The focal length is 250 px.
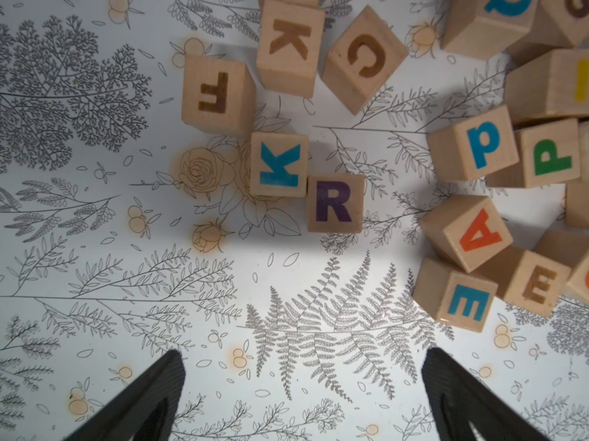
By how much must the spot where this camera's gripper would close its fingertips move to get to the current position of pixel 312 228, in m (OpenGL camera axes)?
(0.007, 0.046, -0.037)

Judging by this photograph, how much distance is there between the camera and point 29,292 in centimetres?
16.8

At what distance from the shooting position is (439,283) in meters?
0.142

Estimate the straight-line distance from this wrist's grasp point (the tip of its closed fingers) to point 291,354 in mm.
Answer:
86

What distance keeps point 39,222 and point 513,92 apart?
0.301 meters

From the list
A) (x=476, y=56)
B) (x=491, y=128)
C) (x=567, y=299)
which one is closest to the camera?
(x=491, y=128)

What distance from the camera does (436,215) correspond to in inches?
5.85

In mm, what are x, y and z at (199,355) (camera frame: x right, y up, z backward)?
(-66, -87, -173)

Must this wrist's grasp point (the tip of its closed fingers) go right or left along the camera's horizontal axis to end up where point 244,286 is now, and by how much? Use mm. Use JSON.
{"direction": "left", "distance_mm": 35}

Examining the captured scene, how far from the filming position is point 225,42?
0.487 ft

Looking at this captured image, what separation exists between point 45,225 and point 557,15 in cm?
30.8

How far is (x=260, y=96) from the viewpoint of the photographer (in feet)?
0.498

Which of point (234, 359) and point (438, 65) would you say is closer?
point (438, 65)

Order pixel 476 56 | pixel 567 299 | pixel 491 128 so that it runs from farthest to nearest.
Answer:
pixel 567 299, pixel 476 56, pixel 491 128

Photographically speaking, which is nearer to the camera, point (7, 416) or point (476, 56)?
point (476, 56)

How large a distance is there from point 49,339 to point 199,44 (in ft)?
0.679

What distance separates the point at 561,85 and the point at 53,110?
0.284 metres

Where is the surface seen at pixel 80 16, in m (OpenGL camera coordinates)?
(-0.125, 0.112, -0.148)

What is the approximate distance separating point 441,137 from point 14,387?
318 millimetres

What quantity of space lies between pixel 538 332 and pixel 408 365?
0.094 meters

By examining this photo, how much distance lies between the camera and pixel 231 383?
17.6 cm

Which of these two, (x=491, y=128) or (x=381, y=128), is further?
(x=381, y=128)

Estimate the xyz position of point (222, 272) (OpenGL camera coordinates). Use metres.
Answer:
(-0.048, -0.033, -0.166)

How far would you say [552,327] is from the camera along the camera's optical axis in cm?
17.0

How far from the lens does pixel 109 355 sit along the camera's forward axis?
0.174m

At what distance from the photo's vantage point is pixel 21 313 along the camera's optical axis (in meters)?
0.170

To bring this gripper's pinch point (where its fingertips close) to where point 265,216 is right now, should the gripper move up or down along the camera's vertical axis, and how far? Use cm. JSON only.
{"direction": "up", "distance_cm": 5.2}
